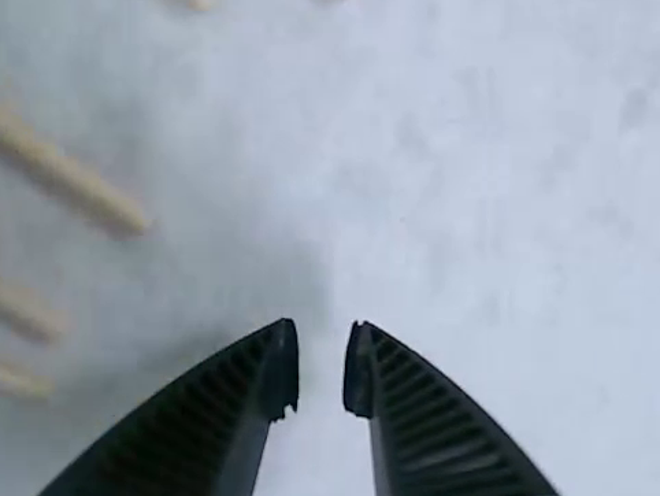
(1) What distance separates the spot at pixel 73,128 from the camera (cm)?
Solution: 13.2 centimetres
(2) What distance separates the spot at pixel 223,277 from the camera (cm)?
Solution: 14.5 centimetres
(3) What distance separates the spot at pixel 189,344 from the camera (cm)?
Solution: 14.2 centimetres
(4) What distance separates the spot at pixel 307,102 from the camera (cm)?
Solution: 15.2 centimetres
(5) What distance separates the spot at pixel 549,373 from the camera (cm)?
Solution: 18.1 centimetres
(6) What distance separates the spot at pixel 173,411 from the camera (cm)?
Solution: 10.2 centimetres
